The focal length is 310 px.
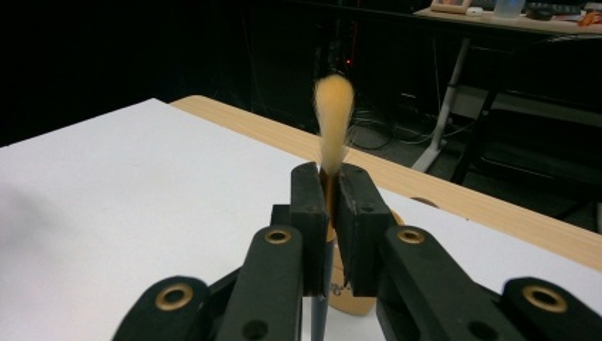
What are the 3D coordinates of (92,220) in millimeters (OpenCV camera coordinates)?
(-233, 57, 344)

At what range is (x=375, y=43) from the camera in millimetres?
1860

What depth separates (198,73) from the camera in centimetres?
156.0

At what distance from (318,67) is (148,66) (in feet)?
2.819

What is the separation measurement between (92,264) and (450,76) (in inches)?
70.52

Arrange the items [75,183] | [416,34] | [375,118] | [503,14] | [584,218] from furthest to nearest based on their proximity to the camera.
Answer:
[375,118] → [416,34] → [584,218] → [503,14] → [75,183]

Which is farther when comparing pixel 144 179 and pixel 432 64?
pixel 432 64

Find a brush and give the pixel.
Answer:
(334,120)

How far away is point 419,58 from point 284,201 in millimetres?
1674

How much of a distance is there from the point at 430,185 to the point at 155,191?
14.65 inches

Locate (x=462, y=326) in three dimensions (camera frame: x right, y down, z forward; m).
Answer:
(0.023, 0.023, 0.044)

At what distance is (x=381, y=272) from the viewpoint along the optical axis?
0.073 metres

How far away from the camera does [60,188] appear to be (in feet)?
1.272

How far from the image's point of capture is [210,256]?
306 millimetres

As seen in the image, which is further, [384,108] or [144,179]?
[384,108]

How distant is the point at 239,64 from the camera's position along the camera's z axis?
1.570m

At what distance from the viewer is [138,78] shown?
1322 mm

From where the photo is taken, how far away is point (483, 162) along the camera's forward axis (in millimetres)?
926
